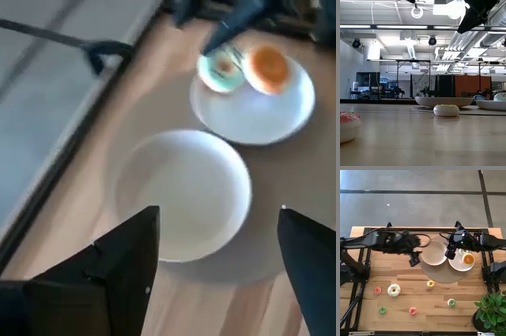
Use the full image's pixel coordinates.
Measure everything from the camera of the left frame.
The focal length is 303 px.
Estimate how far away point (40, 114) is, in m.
1.666
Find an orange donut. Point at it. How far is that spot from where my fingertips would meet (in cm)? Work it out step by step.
Where the fingertips would meet: at (226, 223), depth ~ 11.0 cm
Orange donut: at (270, 67), depth ~ 48.6 cm
Forward = object depth - fingertip depth = 48.6 - 11.0 = 37.6 cm
Right of the fingertips ~ 10.6 cm
Down from the fingertips ~ -18.5 cm
Total distance = sqrt(forward**2 + right**2 + down**2) = sqrt(37.6**2 + 10.6**2 + (-18.5)**2) = 43.2 cm
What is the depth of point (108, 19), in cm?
200.7
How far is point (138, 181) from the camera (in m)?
0.460
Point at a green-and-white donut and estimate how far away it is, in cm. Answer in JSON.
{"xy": [221, 69], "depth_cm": 51.0}
